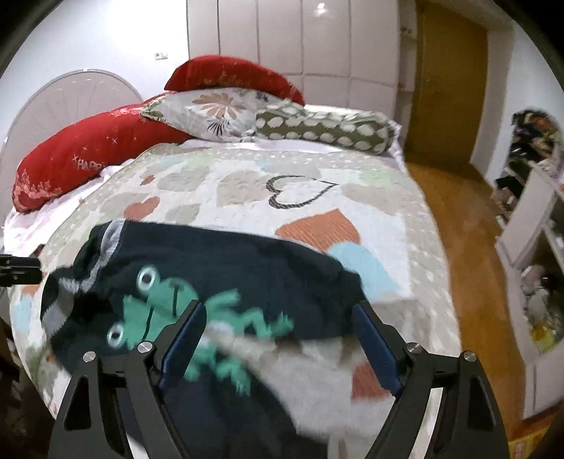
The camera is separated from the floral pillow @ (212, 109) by 60 cm.
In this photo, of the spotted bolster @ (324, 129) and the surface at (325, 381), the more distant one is the spotted bolster @ (324, 129).
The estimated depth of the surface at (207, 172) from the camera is 45 cm.
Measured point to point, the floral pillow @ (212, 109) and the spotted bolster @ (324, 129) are 38 cm apart.
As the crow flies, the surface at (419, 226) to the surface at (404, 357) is 32 cm.
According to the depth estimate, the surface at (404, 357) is 6 cm from the camera.
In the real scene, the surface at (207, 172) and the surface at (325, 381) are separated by 45 cm, point to point.
